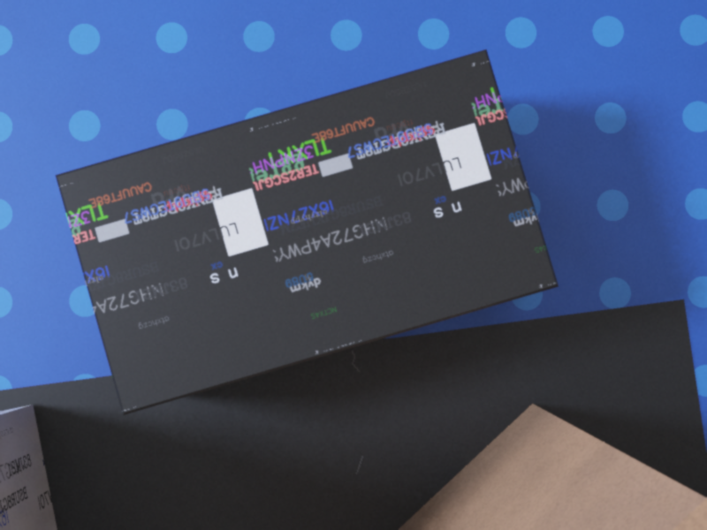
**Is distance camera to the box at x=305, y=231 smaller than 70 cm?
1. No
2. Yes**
2

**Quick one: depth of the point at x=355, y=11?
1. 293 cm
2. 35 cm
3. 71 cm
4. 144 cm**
2

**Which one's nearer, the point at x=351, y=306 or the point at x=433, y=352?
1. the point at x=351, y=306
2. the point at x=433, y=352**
1

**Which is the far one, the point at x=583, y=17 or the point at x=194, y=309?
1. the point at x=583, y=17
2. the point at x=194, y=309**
1

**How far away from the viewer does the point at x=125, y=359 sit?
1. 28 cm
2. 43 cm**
1

